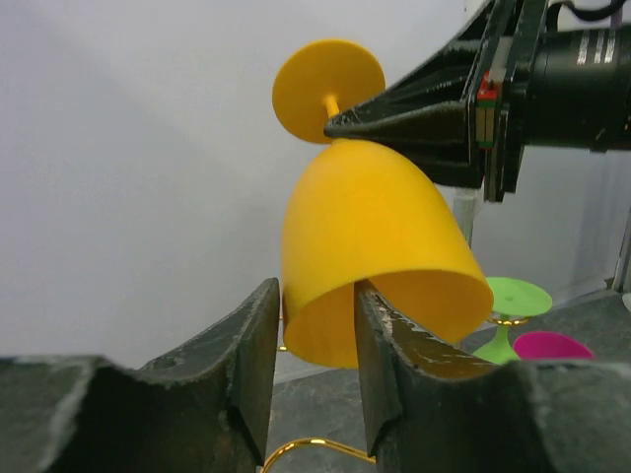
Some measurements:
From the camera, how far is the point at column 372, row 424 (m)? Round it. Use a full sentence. The z-distance from the camera to the point at column 372, row 424 is 0.10 m.
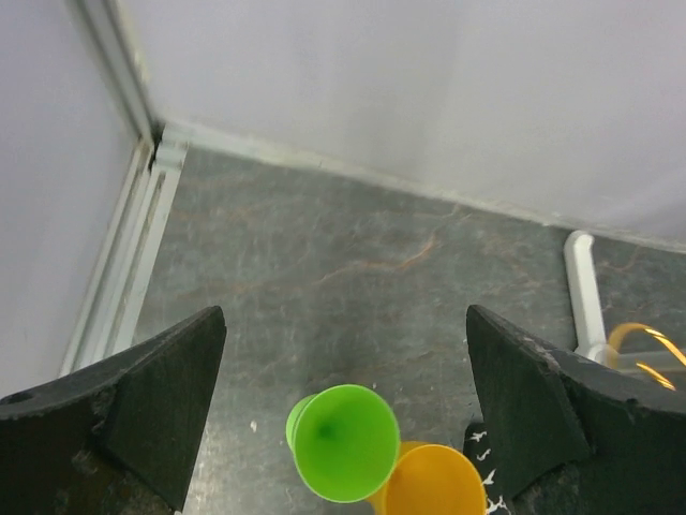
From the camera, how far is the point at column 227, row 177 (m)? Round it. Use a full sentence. The z-distance from the camera to the point at column 227, row 177 is 0.54 m.
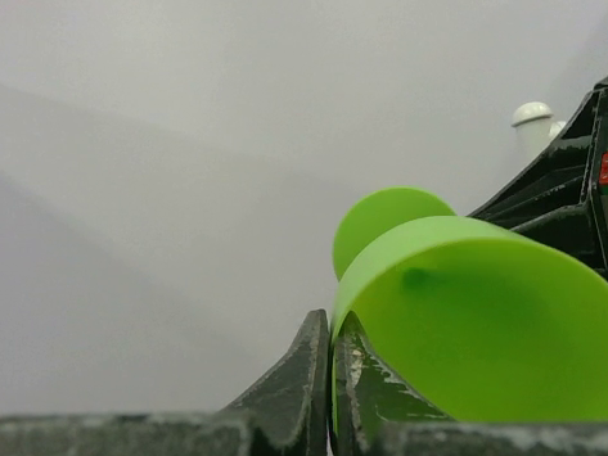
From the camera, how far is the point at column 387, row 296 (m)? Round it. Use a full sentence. The z-distance from the camera to the point at column 387, row 296 is 0.17 m.
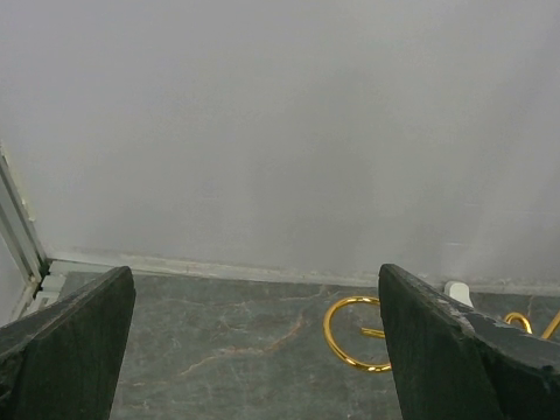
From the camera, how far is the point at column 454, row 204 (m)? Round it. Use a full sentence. The z-distance from the camera to the point at column 454, row 204 is 0.57 m.
